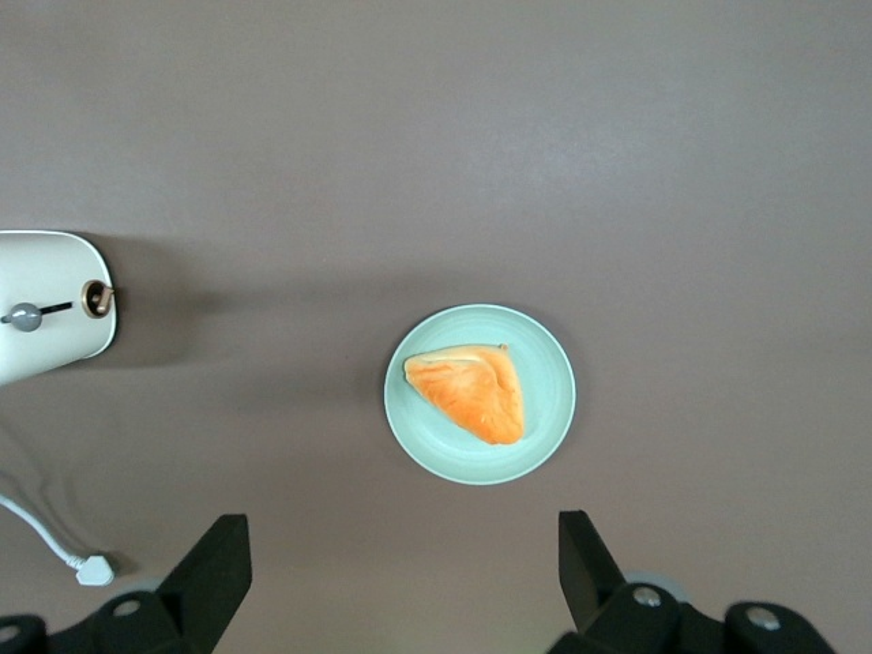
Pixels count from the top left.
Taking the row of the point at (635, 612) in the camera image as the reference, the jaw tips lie above it.
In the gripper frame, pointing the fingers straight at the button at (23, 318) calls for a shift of 33.8 cm left and 2.6 cm up.
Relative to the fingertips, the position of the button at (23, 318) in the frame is higher.
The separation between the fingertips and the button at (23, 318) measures 43.9 cm.
